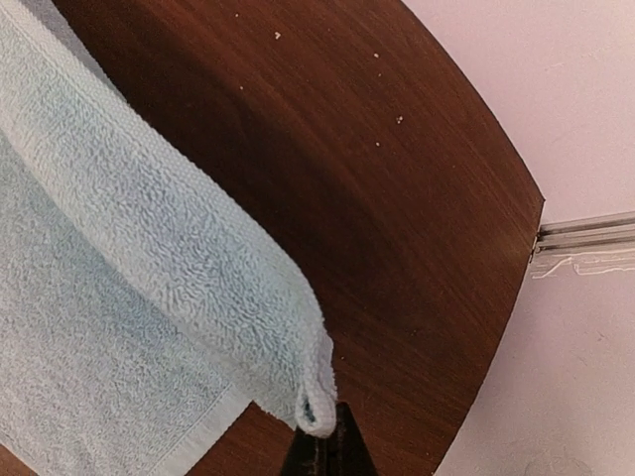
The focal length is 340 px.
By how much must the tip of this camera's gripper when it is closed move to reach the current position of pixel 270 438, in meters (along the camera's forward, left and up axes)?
(0.082, 0.033, -0.066)

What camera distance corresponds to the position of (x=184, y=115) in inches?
6.69

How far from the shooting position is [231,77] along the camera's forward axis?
185 mm

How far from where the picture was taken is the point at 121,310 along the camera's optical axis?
0.14m

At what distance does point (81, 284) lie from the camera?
13.4 cm

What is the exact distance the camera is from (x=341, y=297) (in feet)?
0.68

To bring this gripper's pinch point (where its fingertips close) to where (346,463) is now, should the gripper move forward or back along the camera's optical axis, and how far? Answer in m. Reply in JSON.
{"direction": "back", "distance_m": 0.032}

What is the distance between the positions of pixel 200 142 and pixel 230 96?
35mm

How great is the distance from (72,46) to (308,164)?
0.544ft

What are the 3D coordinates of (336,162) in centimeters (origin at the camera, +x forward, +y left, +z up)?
(21.5, -0.9, 4.8)

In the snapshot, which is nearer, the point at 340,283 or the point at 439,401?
the point at 340,283

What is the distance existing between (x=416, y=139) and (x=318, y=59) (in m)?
0.10

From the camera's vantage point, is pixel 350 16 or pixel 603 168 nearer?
pixel 350 16

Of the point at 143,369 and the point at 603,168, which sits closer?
the point at 143,369

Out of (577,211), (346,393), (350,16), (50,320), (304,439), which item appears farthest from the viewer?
(577,211)

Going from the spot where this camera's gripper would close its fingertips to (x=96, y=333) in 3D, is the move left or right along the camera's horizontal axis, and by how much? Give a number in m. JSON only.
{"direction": "left", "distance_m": 0.113}

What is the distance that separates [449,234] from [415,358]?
102 mm

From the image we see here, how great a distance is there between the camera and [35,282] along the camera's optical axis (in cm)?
12.3

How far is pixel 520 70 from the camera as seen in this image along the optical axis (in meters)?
0.26

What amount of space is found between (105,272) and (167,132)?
0.08 m

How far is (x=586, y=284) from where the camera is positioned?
12.17 inches

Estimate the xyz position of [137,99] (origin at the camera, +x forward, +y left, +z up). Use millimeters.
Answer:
(157, 103, 76)

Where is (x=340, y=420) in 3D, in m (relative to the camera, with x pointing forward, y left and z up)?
(0.077, -0.005, -0.047)

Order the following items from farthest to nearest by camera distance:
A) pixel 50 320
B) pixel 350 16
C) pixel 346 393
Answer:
pixel 350 16 > pixel 346 393 > pixel 50 320

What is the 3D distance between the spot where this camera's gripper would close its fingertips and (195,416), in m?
0.10

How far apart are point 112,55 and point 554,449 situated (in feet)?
1.52

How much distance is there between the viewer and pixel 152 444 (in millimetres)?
140
